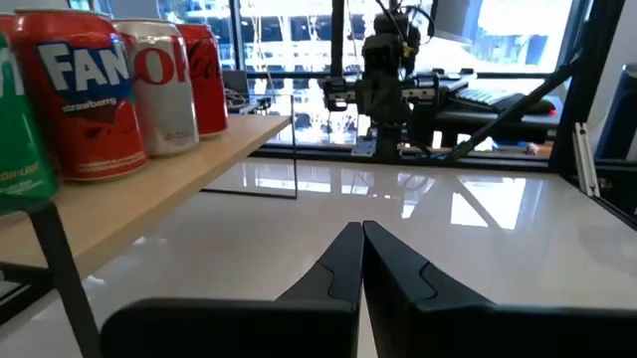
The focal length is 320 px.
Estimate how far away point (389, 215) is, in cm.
51.8
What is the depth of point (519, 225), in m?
0.485
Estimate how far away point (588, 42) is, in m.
0.593
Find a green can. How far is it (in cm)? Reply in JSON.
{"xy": [27, 175], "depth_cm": 19.6}
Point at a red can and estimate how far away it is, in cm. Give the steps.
Pixel: (202, 46)
Endpoints: (195, 25), (217, 133)
Size in pixels = sqrt((217 - 195)^2 + (133 - 25)^2) = 110 px
True size: about 11.6 cm
Distance = focal length * true size / size in pixels = 320 * 11.6 / 110 = 33.7 cm
